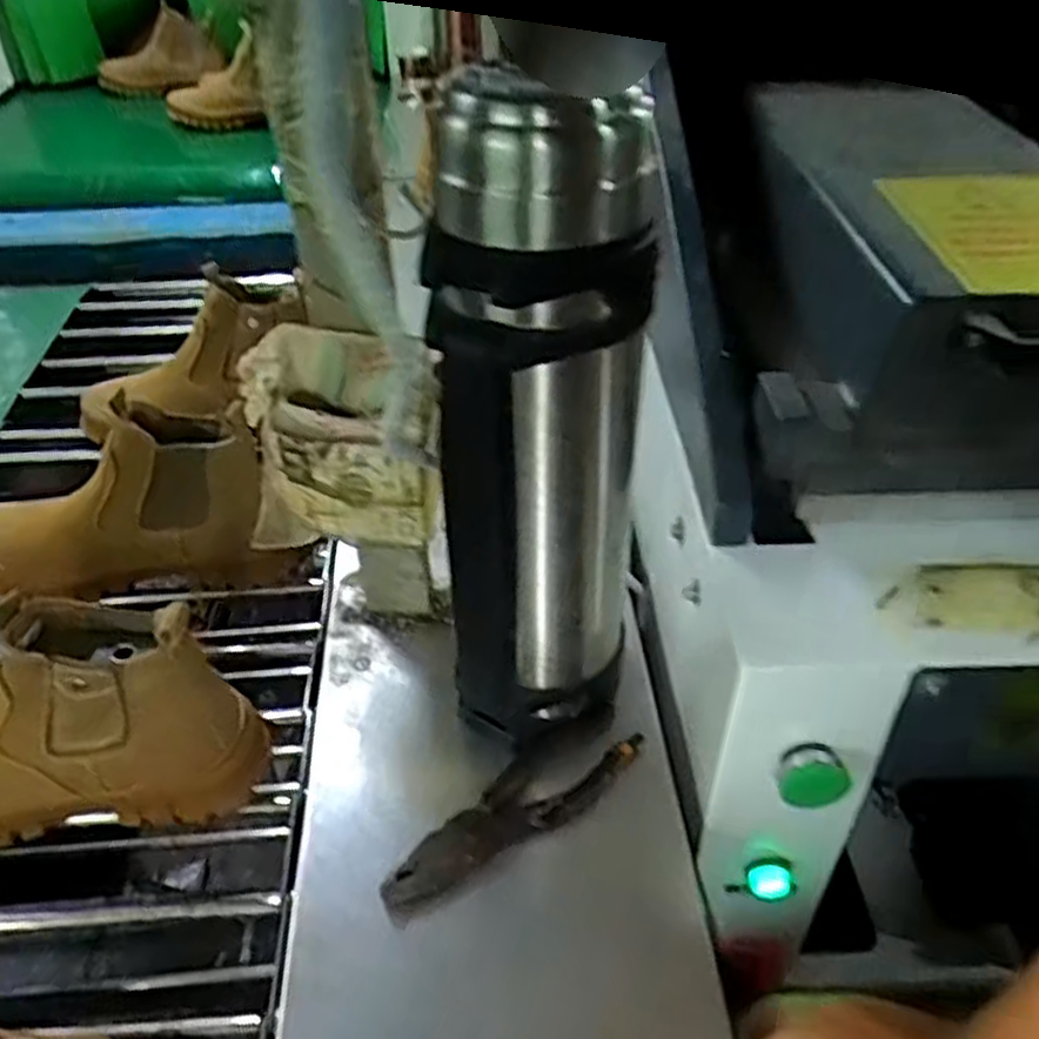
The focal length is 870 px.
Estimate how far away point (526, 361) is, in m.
0.43
